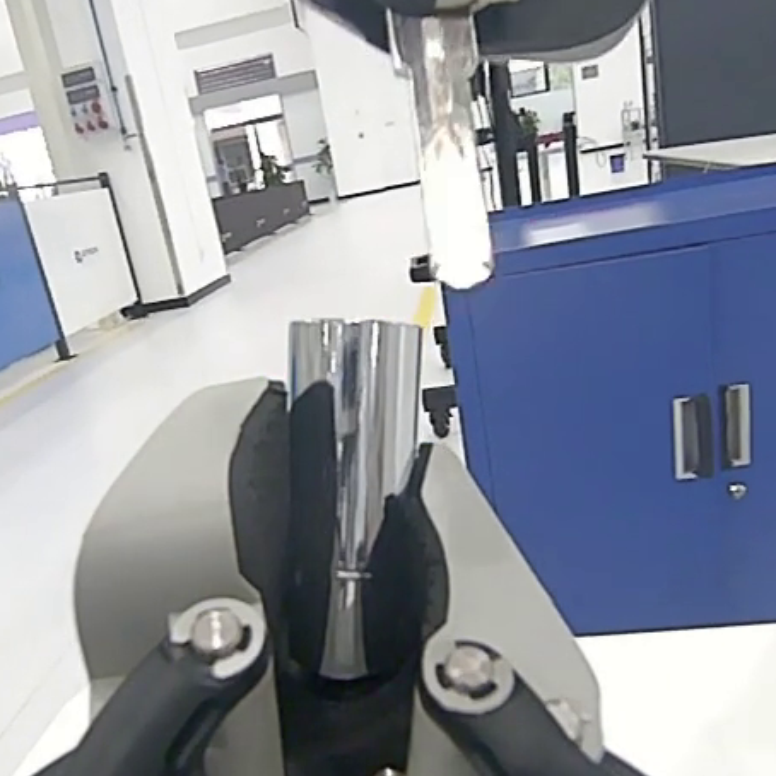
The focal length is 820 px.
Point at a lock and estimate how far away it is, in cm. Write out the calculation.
Location: (356, 407)
Endpoints: (344, 677), (356, 320)
Size in the image = √((356 − 344)² + (677 − 320)²) = 357 px
Real size ≈ 4.9 cm
Depth = focal length × real size ÷ size in the image = 820 × 4.9 ÷ 357 = 11.3 cm
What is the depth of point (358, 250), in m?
6.490
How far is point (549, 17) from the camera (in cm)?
10.5
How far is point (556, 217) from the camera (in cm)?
115.6
